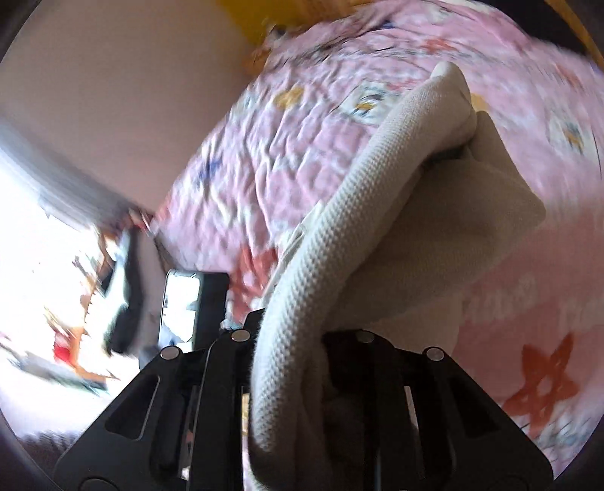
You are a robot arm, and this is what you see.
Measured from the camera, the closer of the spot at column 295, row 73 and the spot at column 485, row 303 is the spot at column 485, row 303.
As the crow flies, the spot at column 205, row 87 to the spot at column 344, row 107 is 133.2 cm.
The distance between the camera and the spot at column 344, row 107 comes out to 55.9 cm.
